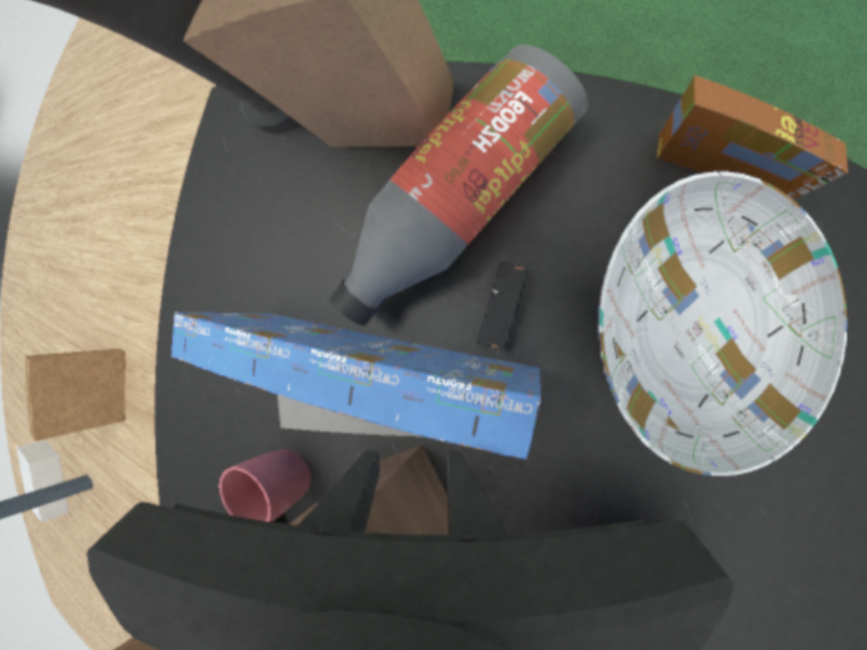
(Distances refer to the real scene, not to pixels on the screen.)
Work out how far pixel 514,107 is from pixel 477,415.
Approximately 16.1 centimetres.

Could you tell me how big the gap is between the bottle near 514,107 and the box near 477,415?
Approximately 0.8 centimetres.

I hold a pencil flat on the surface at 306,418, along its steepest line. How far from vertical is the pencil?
Approximately 90 deg.

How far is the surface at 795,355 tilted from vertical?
Approximately 40 deg.

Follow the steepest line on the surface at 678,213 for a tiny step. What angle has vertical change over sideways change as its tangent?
Approximately 54 deg.

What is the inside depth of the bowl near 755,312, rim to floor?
Approximately 5.7 centimetres.

